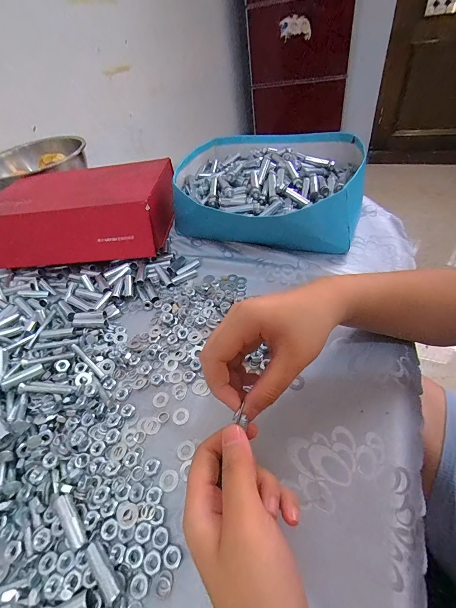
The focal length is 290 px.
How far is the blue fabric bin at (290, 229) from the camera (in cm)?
48.4
